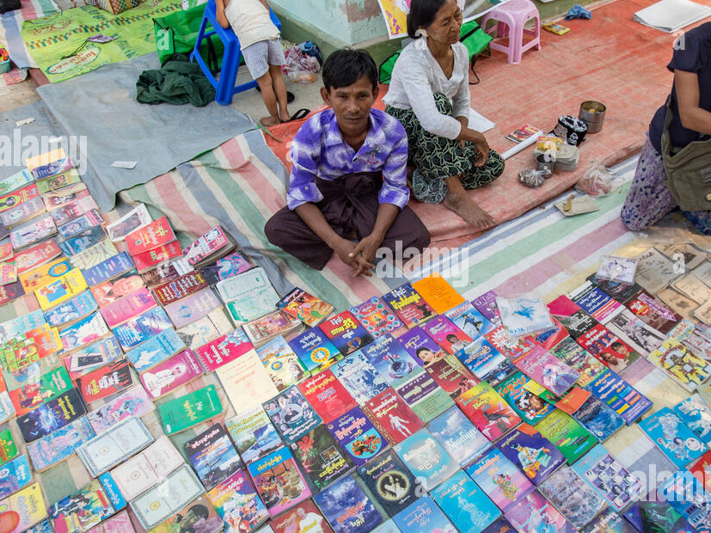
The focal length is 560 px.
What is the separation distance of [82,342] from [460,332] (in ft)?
5.82

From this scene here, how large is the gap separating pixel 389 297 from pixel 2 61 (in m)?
4.37

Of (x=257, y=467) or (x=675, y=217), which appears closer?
(x=257, y=467)

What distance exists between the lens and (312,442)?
2.24 metres

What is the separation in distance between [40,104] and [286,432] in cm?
375

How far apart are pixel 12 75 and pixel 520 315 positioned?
15.7ft

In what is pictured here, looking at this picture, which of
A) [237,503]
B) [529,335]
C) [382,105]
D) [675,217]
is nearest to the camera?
[237,503]

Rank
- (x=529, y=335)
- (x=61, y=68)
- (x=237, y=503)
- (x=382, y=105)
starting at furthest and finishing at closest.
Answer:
(x=61, y=68) → (x=382, y=105) → (x=529, y=335) → (x=237, y=503)

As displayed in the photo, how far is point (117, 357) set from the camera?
269 centimetres

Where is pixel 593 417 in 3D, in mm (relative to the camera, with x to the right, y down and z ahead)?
(972, 616, 2154)

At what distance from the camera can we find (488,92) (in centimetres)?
423

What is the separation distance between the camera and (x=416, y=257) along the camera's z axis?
2.98 meters

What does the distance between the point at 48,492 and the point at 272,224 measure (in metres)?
1.49

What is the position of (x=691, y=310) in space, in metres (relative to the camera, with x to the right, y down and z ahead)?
(1.59, 0.21, 2.48)

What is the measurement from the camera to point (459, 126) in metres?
2.95

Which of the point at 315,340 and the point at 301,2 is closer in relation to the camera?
the point at 315,340

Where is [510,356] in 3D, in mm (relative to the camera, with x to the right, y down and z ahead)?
(695, 403, 2423)

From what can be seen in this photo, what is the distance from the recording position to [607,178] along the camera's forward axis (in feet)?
10.8

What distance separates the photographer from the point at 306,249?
294 cm

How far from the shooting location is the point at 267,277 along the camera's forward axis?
118 inches

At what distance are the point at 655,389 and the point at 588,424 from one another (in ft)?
1.23

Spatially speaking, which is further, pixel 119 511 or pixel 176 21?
pixel 176 21

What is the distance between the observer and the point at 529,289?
275cm
